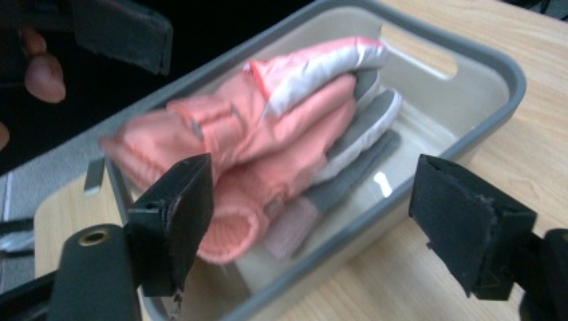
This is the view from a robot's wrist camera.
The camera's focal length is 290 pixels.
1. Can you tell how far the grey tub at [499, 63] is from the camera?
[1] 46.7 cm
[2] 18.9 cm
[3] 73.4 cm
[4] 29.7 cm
2
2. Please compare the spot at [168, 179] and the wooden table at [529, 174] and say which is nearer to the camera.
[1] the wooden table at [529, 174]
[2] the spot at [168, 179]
2
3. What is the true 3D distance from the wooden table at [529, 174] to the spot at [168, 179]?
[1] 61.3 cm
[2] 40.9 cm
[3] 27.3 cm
3
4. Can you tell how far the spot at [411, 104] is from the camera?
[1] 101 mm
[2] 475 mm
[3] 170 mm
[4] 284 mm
4
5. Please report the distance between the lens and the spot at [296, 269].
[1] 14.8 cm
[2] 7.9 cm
1
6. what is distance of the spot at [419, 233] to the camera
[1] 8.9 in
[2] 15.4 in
1
